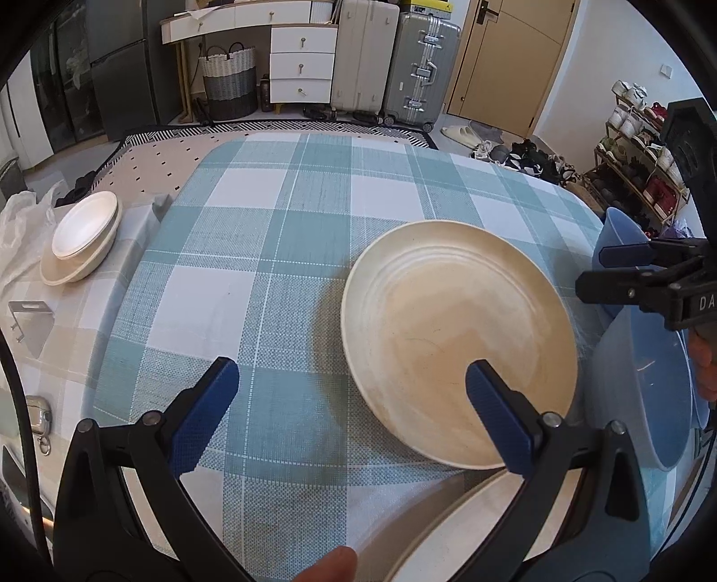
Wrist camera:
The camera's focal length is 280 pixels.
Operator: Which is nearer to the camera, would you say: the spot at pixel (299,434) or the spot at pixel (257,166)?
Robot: The spot at pixel (299,434).
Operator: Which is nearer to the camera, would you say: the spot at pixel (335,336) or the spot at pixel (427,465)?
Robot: The spot at pixel (427,465).
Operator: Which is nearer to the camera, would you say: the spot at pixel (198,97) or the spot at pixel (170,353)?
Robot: The spot at pixel (170,353).
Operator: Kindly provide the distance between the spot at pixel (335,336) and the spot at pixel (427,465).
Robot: 108 mm.
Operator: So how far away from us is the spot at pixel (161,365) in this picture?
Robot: 153 mm.
